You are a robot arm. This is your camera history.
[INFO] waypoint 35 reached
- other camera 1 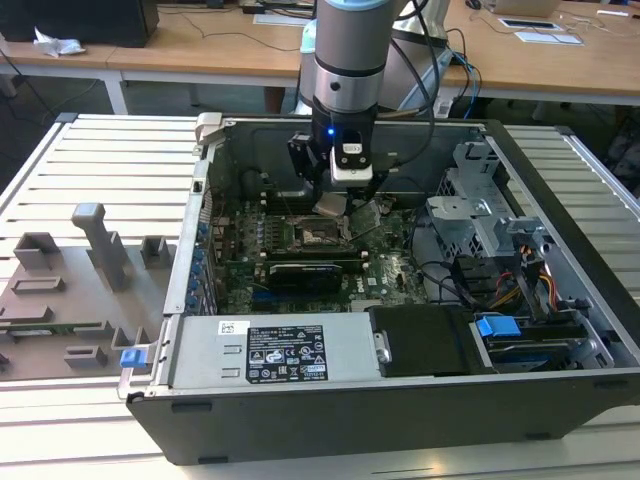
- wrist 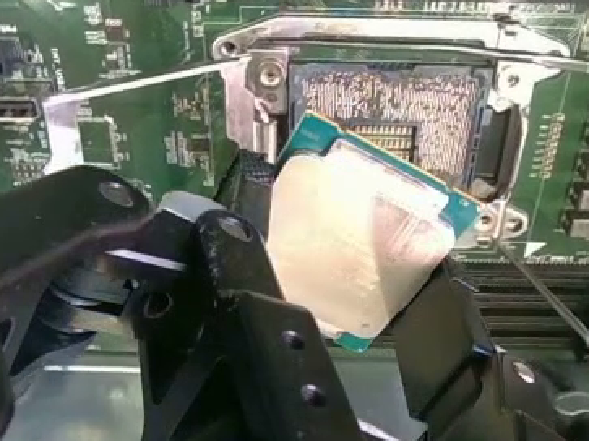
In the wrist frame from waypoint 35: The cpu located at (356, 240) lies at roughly 14.2 cm from the camera.
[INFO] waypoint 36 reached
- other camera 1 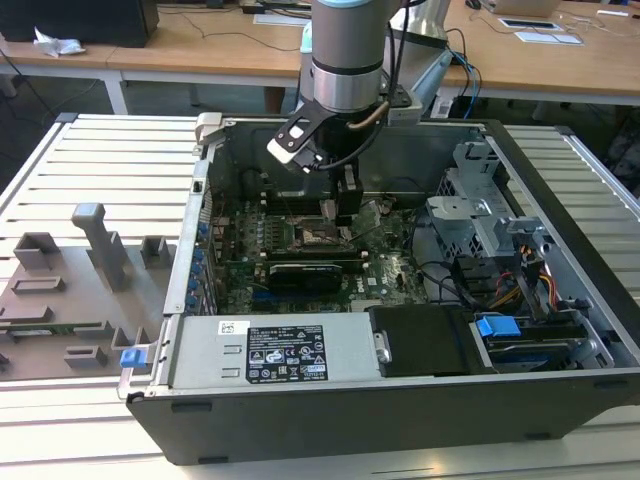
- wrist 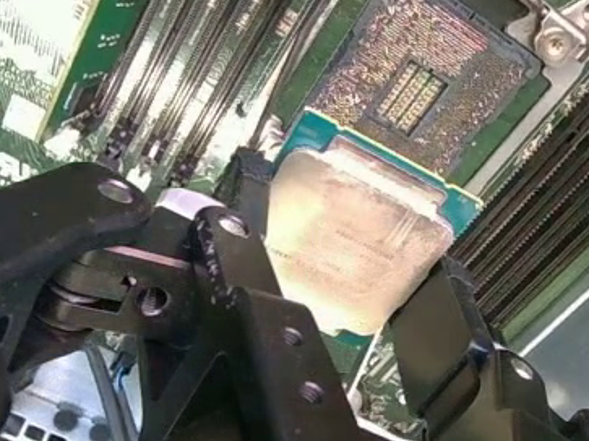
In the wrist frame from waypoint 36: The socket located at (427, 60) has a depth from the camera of 18.6 cm.
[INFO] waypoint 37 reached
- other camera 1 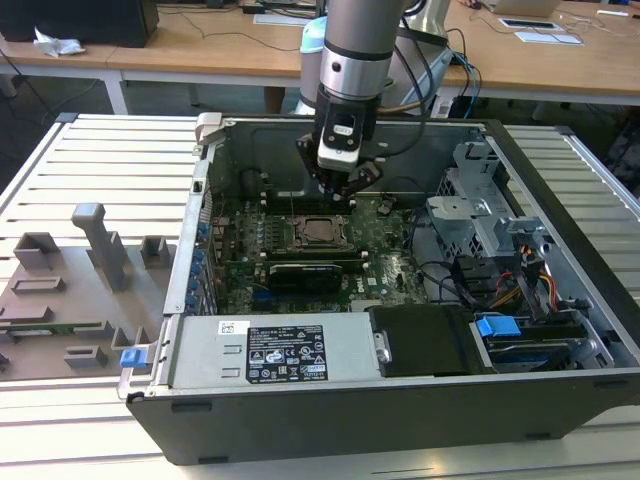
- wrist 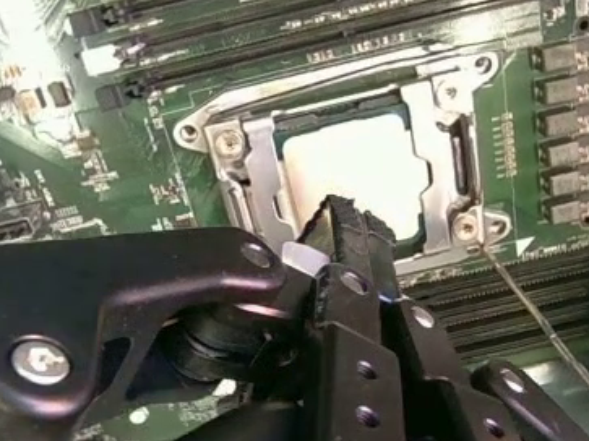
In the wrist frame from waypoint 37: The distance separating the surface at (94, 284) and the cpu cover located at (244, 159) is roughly 12.5 cm.
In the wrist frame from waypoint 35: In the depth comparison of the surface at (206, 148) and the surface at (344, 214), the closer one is the surface at (344, 214).
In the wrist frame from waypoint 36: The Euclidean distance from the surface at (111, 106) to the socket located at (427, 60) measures 9.3 cm.
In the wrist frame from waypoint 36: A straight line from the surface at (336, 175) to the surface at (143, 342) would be 5.3 cm long.
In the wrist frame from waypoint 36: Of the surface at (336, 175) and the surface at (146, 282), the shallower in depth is the surface at (146, 282).
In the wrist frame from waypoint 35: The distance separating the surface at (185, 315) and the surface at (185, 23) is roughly 10.9 cm.
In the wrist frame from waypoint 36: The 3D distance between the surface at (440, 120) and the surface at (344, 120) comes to 2.9 cm.
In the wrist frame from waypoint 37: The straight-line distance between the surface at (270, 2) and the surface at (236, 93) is 2.8 cm.
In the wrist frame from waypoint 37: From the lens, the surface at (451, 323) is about 23.6 cm away.
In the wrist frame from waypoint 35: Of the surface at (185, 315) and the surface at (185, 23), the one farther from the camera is the surface at (185, 23).
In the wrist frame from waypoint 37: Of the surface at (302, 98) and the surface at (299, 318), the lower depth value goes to the surface at (299, 318).
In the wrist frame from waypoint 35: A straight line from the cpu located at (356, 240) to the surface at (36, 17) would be 11.6 cm long.
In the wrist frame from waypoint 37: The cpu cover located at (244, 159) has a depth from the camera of 20.6 cm.
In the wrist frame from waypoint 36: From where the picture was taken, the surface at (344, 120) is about 19.5 cm away.
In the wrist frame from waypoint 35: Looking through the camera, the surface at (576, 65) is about 18.9 cm away.
